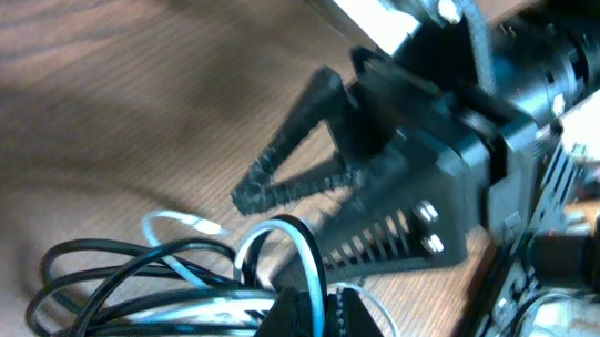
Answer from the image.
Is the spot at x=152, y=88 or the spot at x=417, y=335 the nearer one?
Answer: the spot at x=152, y=88
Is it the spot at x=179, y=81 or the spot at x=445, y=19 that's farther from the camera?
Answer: the spot at x=179, y=81
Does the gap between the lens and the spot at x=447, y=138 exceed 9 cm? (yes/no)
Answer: yes
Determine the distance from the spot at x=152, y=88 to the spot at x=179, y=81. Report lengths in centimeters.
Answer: approximately 1.9 cm
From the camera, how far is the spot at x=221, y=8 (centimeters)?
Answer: approximately 28.6 cm
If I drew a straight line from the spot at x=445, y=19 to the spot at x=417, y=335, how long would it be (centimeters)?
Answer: approximately 30.2 cm
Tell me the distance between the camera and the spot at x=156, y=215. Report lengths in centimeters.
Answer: approximately 23.2 cm
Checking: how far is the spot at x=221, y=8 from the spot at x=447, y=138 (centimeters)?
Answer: approximately 23.2 cm
